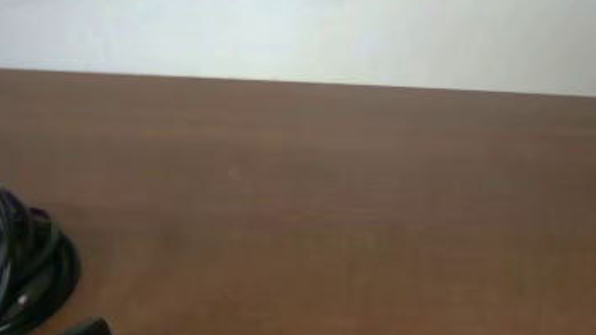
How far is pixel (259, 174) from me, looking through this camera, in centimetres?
48.2
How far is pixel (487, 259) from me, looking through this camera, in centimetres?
36.8
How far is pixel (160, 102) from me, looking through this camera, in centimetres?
61.8
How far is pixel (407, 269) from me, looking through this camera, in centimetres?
36.6
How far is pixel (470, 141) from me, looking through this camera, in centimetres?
50.8
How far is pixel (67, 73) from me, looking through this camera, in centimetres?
70.2
